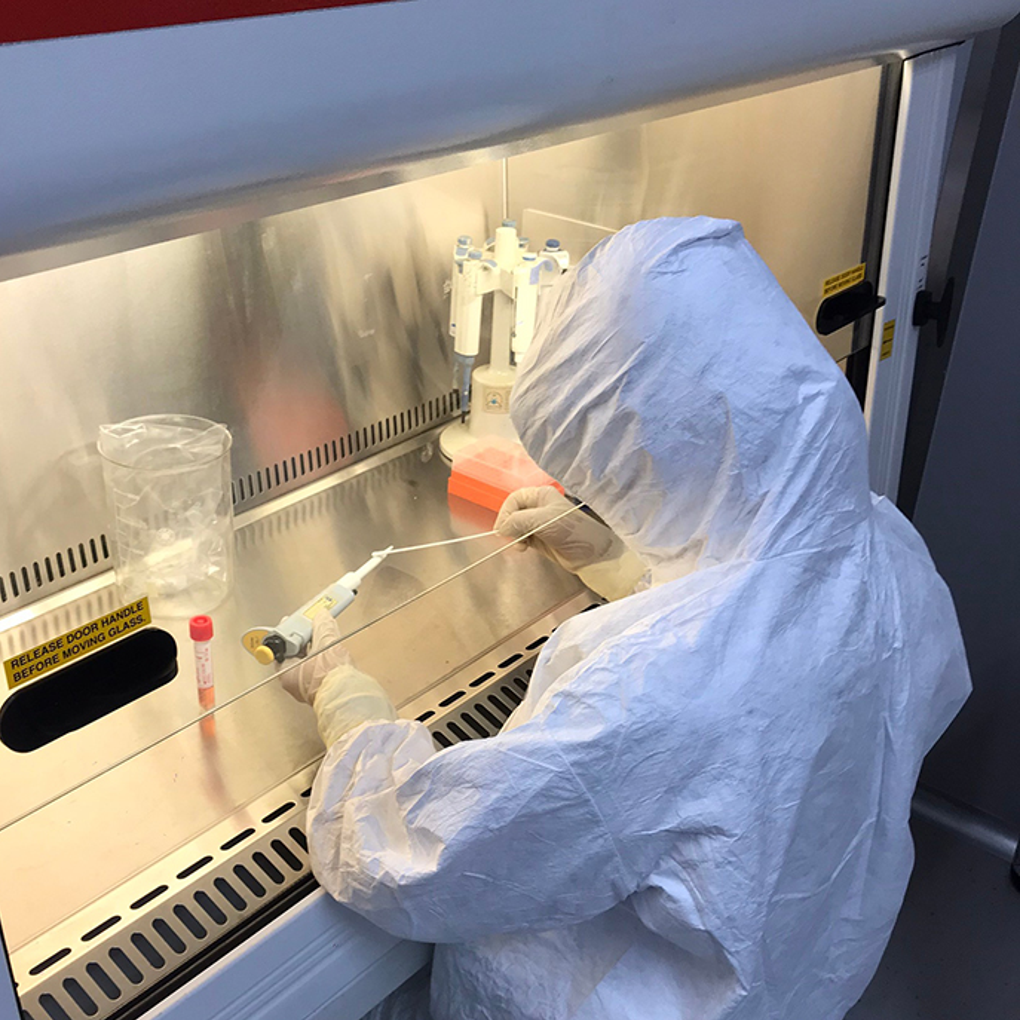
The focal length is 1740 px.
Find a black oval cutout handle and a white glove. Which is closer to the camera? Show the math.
Black oval cutout handle: pixel (86, 689), depth ≈ 133.5 cm
White glove: pixel (570, 539), depth ≈ 174.2 cm
Comparison: 133.5 < 174.2
Answer: black oval cutout handle
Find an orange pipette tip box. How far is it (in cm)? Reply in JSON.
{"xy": [495, 474], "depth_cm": 180.1}
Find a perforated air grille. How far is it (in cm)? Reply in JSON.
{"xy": [218, 879], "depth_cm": 143.6}
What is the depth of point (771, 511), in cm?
141.2
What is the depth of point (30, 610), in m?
1.58
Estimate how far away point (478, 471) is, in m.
1.80
